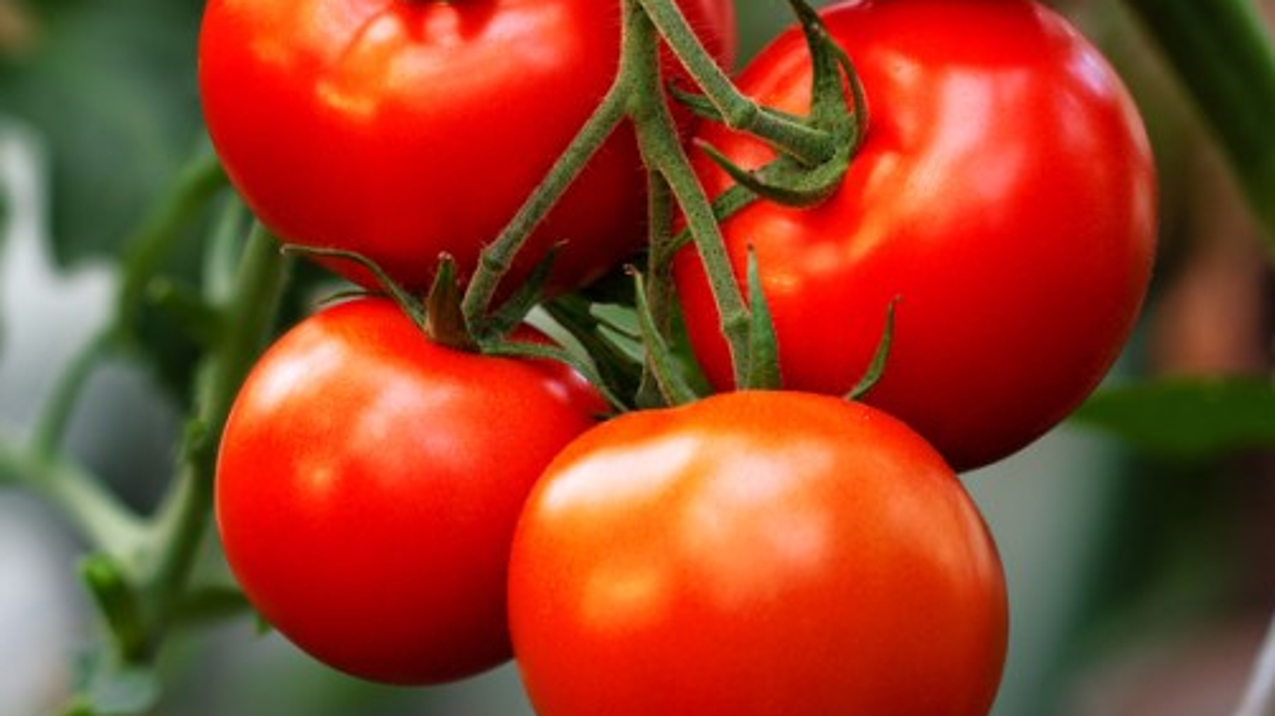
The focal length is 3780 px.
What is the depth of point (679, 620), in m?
0.441
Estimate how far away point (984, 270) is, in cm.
46.1
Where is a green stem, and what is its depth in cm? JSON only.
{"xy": [148, 597], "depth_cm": 62.4}
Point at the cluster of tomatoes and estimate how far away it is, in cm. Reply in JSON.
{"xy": [440, 118], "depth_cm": 47.0}
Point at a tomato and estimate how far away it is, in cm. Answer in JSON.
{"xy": [430, 67], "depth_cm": 47.0}
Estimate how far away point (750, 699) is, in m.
0.439
